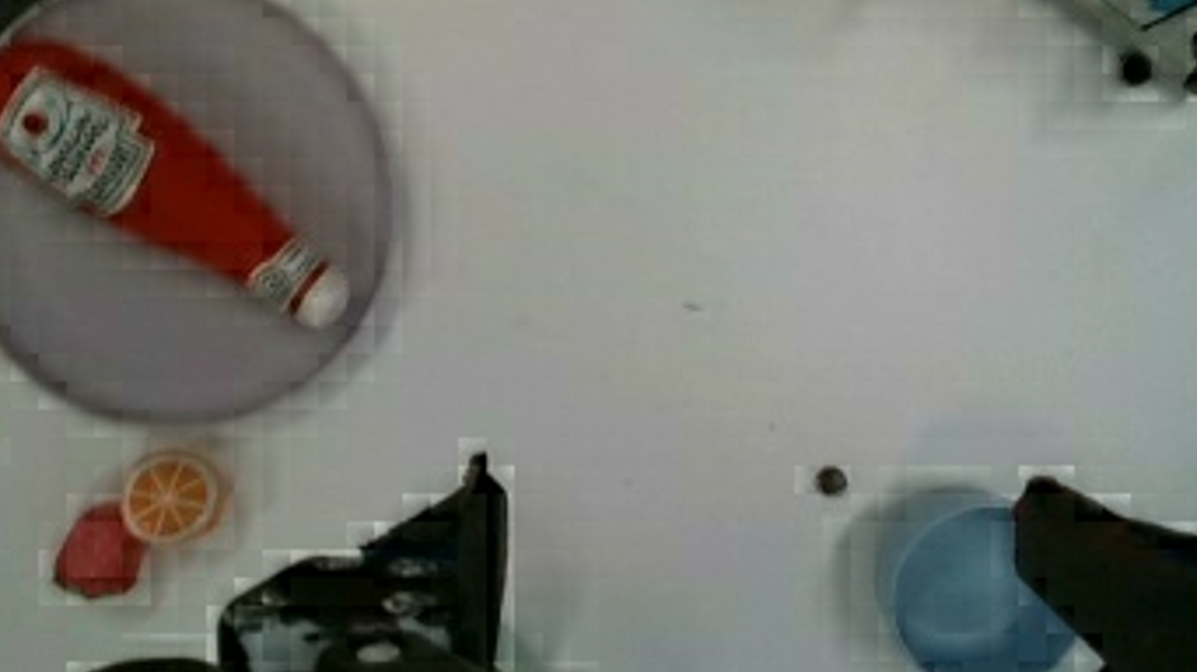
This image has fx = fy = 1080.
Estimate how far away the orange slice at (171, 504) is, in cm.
54.0
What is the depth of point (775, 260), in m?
0.614
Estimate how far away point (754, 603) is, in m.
0.599
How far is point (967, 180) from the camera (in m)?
0.612
